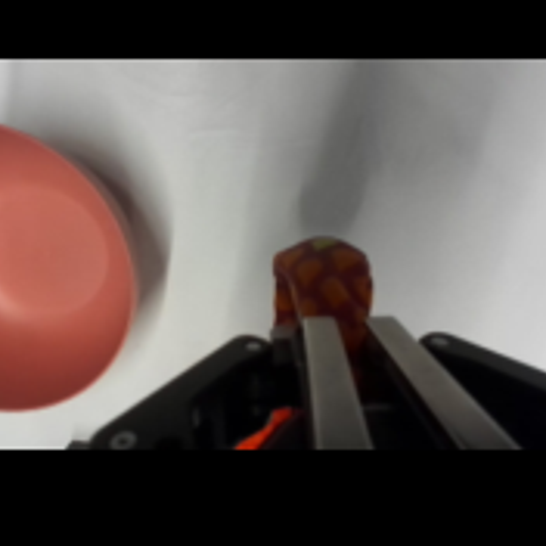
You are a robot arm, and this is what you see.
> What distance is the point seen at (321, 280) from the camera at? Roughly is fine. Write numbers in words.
Five inches
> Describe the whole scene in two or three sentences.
A pale surface with soft shadows fills most of the view, and part of a pinkish-red bowl is visible on the left. At the bottom, a black gripper with metallic fingers is positioned at a patterned object in red-brown and orange tones.
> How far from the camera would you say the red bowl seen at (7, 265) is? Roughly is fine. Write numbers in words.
Ten inches
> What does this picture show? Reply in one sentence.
A robotic gripper is at a reddish-brown patterned object on a white surface, with a pinkish-red bowl to the left.
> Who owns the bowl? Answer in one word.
Unknown
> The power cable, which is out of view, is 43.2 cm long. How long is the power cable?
43.2 cm long
